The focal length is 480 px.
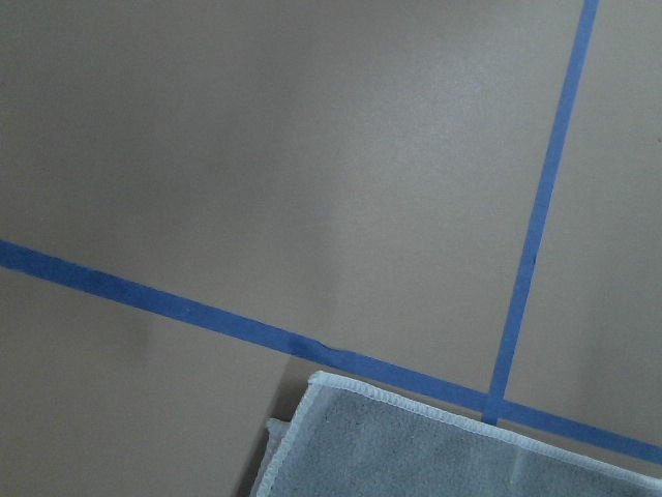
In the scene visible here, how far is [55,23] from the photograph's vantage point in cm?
20.5

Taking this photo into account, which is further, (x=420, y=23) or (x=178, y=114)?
(x=420, y=23)

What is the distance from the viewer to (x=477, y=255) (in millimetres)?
258

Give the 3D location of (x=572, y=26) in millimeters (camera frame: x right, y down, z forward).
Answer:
(143, -133, 284)

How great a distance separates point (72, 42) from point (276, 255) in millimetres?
127

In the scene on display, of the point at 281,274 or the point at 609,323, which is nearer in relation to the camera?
the point at 281,274

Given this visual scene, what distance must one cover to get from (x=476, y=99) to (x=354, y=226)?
3.95 inches

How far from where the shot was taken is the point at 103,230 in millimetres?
206

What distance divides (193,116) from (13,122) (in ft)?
0.24

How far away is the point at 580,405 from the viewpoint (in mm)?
272

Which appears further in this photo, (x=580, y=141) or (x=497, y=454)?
(x=580, y=141)

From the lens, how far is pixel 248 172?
0.23m

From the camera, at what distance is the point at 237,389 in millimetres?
218

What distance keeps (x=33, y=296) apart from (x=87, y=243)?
0.097 feet

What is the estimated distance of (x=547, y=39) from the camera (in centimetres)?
27.8

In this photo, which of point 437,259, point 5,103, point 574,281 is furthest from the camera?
point 574,281

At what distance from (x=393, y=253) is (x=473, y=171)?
6.5cm

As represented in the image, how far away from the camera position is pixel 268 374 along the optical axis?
0.731 feet

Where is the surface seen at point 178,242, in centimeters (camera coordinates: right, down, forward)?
(-6.8, -0.4, 21.5)

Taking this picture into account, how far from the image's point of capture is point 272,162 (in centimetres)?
22.9

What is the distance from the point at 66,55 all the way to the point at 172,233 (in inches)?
3.46

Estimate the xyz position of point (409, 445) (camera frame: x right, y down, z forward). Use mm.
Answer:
(39, 97, 239)

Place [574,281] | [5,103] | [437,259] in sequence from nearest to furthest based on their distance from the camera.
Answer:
1. [5,103]
2. [437,259]
3. [574,281]
